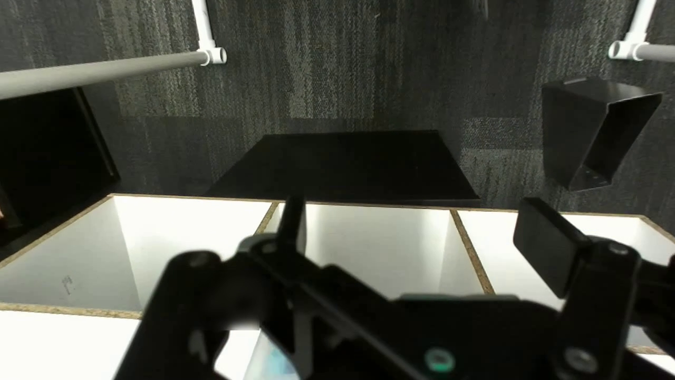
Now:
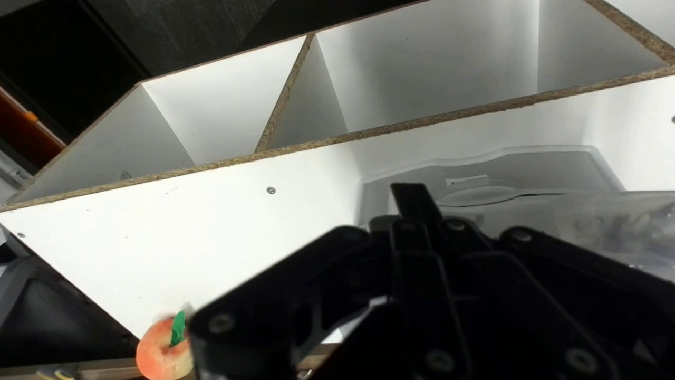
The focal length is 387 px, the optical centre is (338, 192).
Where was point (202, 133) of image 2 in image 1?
[152, 251]
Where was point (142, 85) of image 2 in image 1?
[114, 198]
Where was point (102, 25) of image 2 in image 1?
[86, 115]
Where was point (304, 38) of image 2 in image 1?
[269, 204]
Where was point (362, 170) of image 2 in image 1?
hidden
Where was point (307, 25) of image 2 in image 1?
[274, 187]
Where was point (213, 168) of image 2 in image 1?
hidden
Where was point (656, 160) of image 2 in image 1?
out of view
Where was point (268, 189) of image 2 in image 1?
hidden
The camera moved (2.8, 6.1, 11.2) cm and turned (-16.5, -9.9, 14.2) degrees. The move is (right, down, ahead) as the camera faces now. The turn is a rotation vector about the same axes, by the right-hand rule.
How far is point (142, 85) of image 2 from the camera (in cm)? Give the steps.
Same point in image 1: (114, 198)
Lens distortion: small
With the camera's turn undone = (114, 198) rotated by (16.5, 9.9, -14.2) degrees = (187, 133)
Shift in y = 133 − 85 = 48 px
Pixels from centre = 133 − 192 = -59 px
Depth = (focal length × move down − pixels from centre × move ahead) ÷ shift = (387 × 6.1 − (-59) × 11.2) ÷ 48 = (2360.7 − (-660.8)) ÷ 48 = 3021.5 ÷ 48 = 62.9 cm
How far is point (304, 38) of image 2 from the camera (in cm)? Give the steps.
Same point in image 1: (269, 204)
Lens distortion: small
With the camera's turn undone = (269, 204) rotated by (16.5, 9.9, -14.2) degrees = (326, 101)
Shift in y = 101 − 38 = 63 px
Pixels from centre = 101 − 192 = -91 px
Depth = (focal length × move down − pixels from centre × move ahead) ÷ shift = (387 × 6.1 − (-91) × 11.2) ÷ 63 = (2360.7 − (-1019.2)) ÷ 63 = 3379.9 ÷ 63 = 53.6 cm
